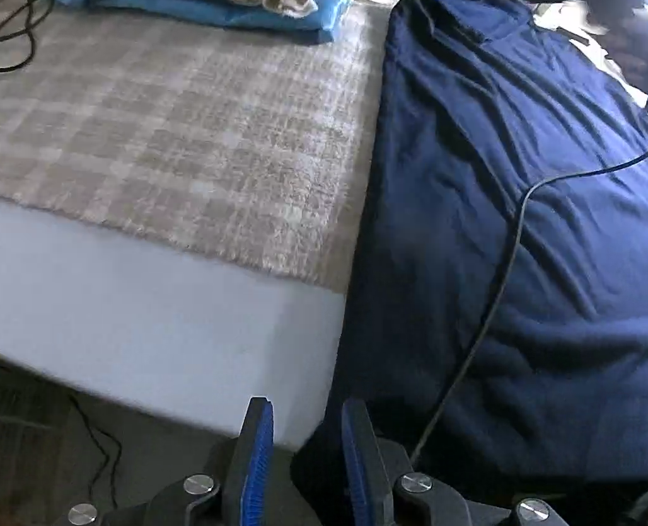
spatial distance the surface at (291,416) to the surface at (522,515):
13 centimeters
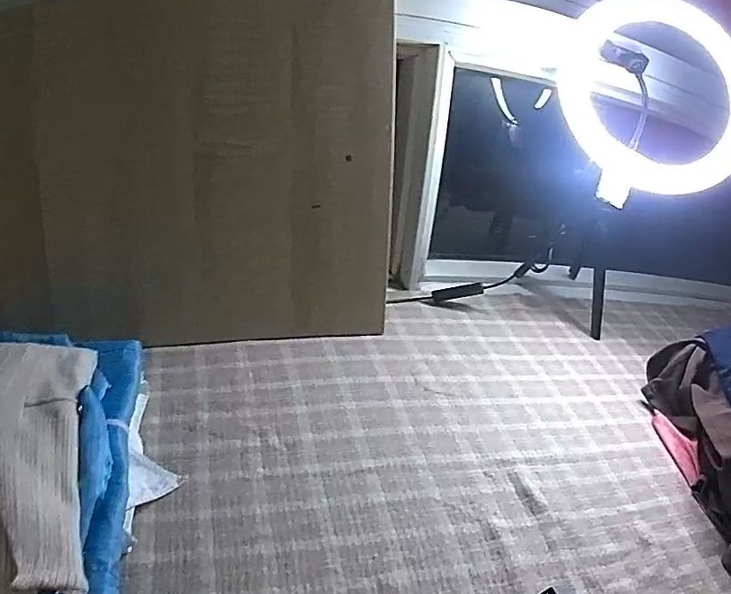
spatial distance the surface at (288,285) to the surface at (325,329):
7 centimeters
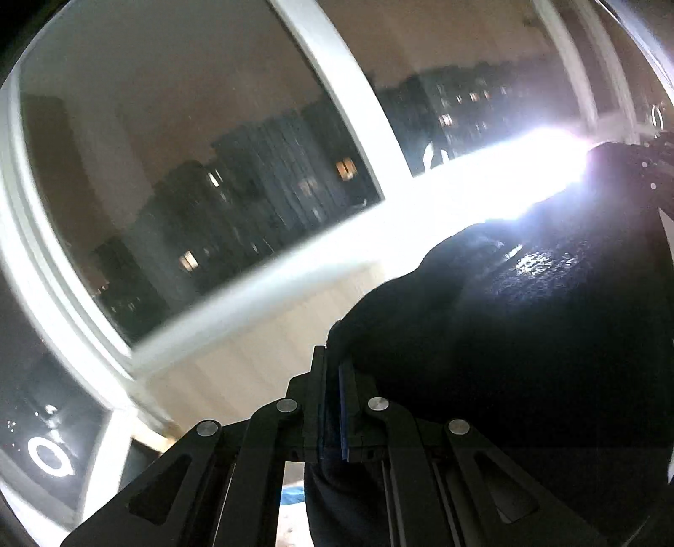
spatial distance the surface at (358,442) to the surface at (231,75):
54 centimeters
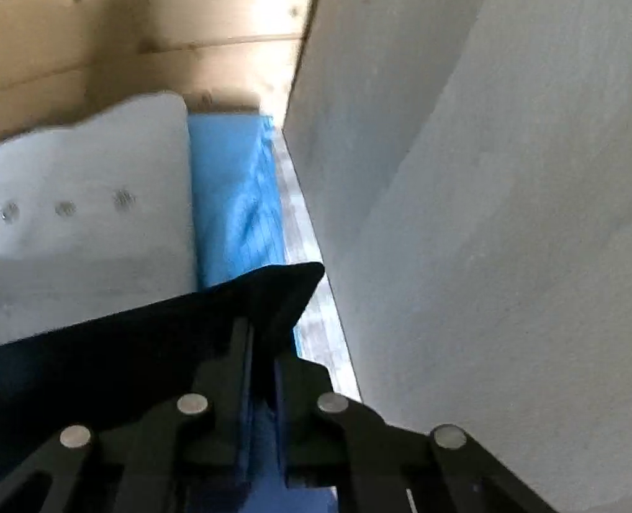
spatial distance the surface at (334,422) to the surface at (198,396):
3 centimeters
